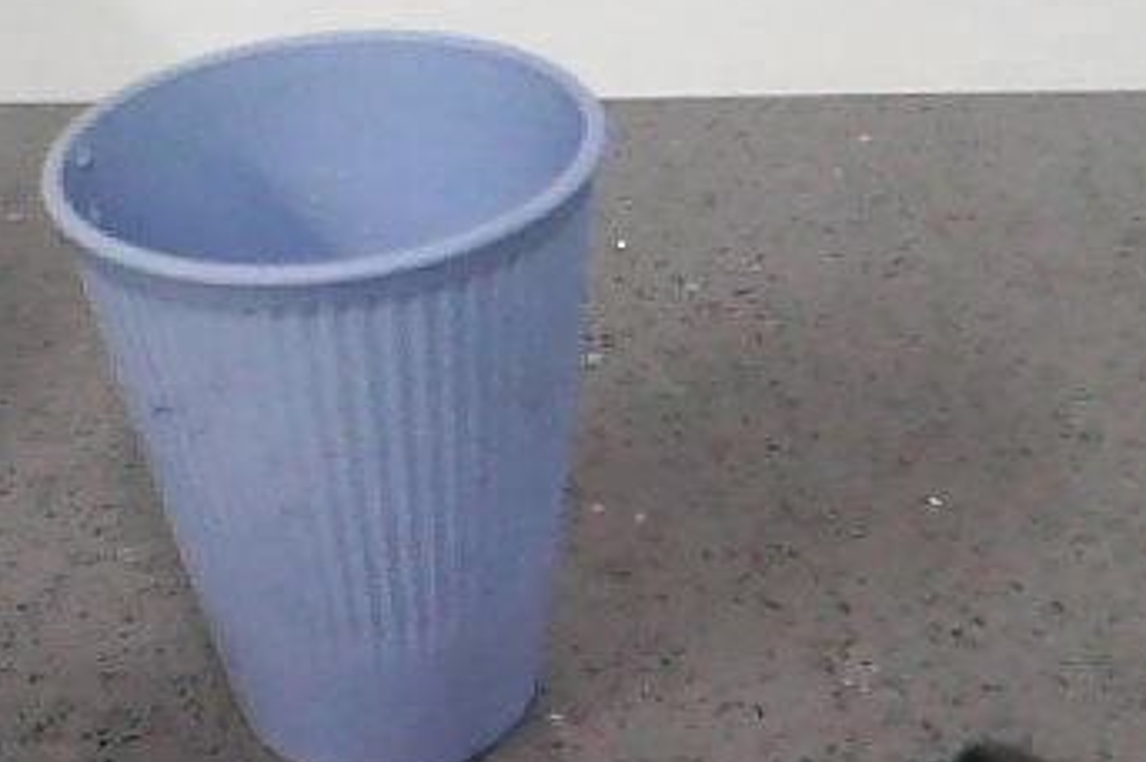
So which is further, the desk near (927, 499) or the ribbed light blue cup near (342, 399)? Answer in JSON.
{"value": "desk"}
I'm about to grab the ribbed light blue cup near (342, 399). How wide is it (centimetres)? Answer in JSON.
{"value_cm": 6.7}
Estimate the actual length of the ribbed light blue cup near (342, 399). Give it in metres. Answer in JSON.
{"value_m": 0.118}
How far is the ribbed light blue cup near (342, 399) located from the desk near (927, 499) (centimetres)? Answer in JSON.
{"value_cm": 16.0}
